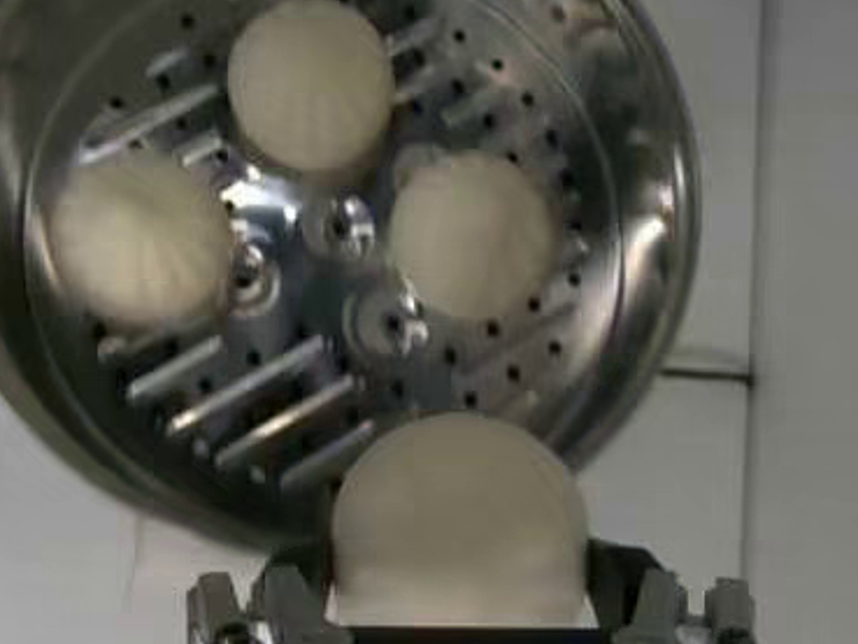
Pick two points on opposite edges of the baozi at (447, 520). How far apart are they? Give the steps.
Real size ≈ 7.6 cm
Edge pixels: (331, 520), (587, 520)
Size in the image = 587 - 331 = 256 px
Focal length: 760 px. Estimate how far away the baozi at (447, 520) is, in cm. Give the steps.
Depth = focal length × real size / size in the image = 760 × 7.6 / 256 = 22.6 cm
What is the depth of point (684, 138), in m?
0.312
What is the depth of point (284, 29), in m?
0.336
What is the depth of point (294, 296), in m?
0.357
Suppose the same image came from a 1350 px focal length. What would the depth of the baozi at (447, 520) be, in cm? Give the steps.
Depth = focal length × real size / size in the image = 1350 × 7.6 / 256 = 40.1 cm
